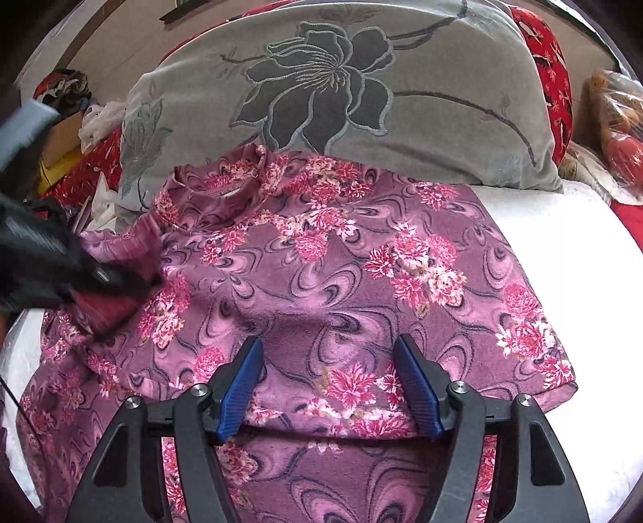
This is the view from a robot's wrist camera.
Input: From the point at (x=250, y=284), how far is the point at (x=396, y=215)? Measure in cm.
Output: Roughly 11.0 centimeters.
Input: The point at (x=396, y=215) nearer to the lens than the point at (x=382, y=264)? (Y/N)
Output: N.
Input: Say which is more distant from the camera: the point at (x=154, y=261) or the point at (x=472, y=293).
Output: The point at (x=154, y=261).
